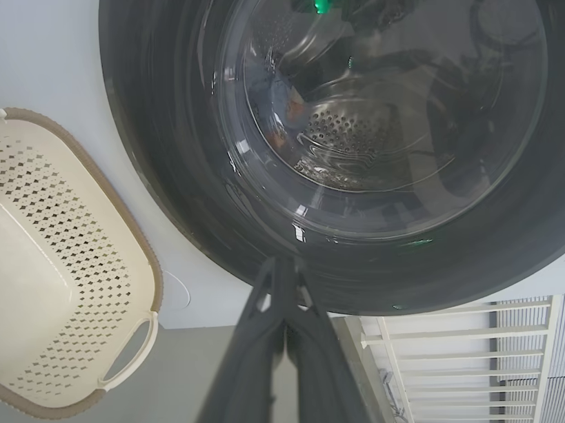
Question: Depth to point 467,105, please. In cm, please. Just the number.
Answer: 31.0

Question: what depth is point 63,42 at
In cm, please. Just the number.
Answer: 33.7

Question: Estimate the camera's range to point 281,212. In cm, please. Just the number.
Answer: 39.9

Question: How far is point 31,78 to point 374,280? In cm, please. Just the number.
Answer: 44.3

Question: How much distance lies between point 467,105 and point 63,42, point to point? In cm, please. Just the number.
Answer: 40.3

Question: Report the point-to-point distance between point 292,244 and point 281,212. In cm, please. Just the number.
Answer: 4.0

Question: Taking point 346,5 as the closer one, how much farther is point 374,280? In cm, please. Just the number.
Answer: 10.0

